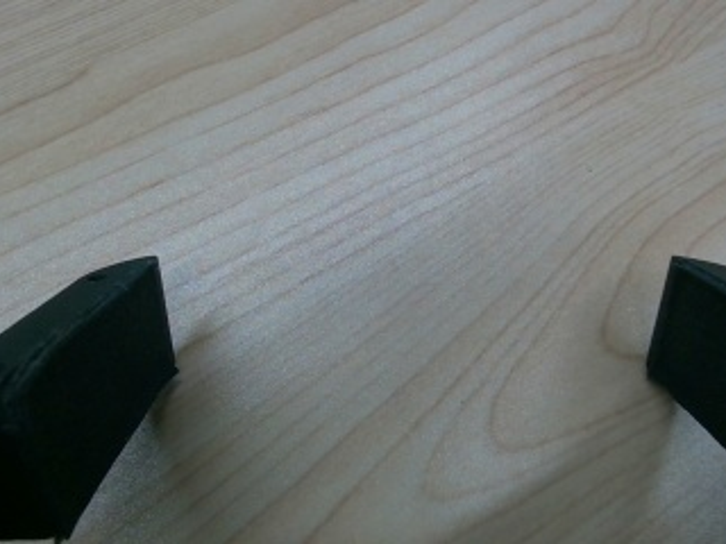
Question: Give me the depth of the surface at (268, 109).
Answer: approximately 12.2 cm

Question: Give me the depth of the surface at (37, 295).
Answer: approximately 10.3 cm

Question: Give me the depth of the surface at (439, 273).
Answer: approximately 10.4 cm

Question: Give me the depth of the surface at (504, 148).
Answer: approximately 11.7 cm

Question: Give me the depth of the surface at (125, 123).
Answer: approximately 12.1 cm

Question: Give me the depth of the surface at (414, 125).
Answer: approximately 12.0 cm

